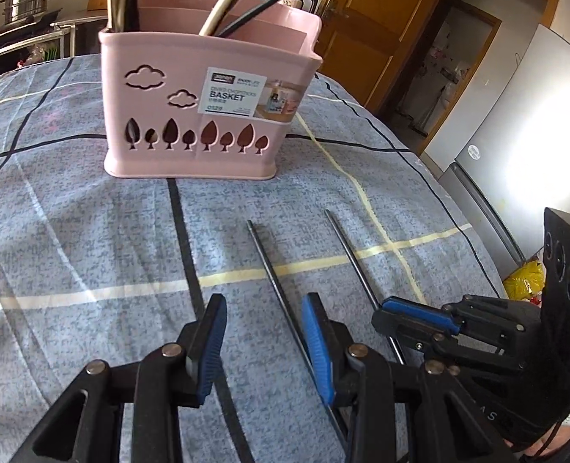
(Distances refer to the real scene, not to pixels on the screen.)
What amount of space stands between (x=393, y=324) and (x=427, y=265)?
0.353 ft

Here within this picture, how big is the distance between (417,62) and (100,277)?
144.28 inches

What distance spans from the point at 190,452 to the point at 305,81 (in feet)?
0.736

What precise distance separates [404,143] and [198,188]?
3.064m

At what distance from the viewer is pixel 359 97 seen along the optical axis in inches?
62.13

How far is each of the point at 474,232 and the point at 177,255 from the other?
1.276ft

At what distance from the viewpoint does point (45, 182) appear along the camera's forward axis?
0.429ft

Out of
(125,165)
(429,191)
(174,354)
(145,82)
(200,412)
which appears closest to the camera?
(174,354)

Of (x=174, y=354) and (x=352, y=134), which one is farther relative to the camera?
(x=352, y=134)

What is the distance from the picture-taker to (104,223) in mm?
135

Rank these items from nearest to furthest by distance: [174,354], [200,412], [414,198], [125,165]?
[174,354] < [200,412] < [125,165] < [414,198]

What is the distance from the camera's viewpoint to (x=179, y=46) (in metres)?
0.111

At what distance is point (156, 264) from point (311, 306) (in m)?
0.090

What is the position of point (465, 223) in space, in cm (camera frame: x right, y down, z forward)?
(26.9, -1.3, 31.9)

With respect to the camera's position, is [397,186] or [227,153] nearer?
[227,153]

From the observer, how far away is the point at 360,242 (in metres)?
0.209

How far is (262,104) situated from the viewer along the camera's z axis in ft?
0.537

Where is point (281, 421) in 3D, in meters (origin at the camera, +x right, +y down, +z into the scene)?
(0.000, 0.097, 0.107)

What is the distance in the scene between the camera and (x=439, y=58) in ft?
8.240

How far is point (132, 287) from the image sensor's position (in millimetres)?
121

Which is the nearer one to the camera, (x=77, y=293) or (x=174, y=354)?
(x=174, y=354)

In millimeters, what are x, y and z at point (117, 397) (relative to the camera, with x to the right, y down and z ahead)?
(-51, 53, 57)

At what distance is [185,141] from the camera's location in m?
0.171
